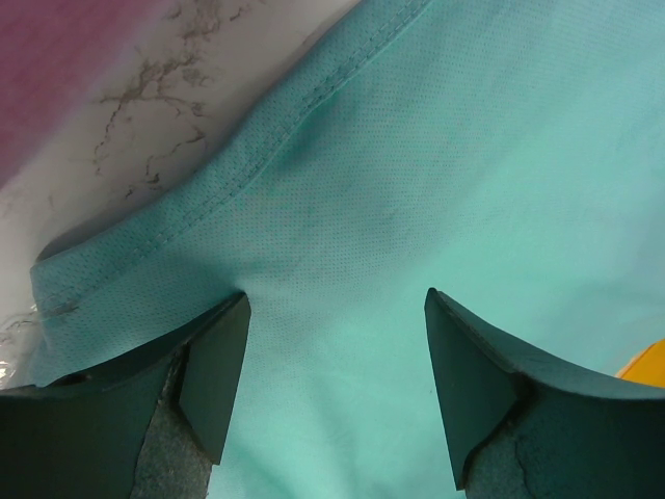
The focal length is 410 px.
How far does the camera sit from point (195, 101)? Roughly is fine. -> 0.11 metres
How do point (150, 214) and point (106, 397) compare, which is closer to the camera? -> Point (106, 397)
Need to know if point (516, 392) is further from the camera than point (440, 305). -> No
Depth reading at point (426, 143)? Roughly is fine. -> 0.16 metres
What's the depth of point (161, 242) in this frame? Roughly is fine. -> 0.12 metres
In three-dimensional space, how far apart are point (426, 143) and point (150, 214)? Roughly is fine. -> 0.10 metres
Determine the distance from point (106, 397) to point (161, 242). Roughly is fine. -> 0.07 metres
